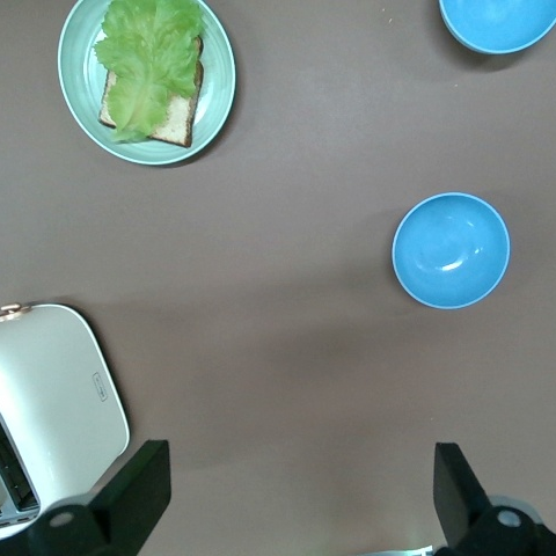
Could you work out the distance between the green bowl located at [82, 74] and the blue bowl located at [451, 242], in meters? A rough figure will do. 0.47 meters
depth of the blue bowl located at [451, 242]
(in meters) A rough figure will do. 0.55 meters
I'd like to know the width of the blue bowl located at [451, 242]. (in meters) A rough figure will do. 0.14 meters
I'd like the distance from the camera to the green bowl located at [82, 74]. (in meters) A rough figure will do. 0.51 meters
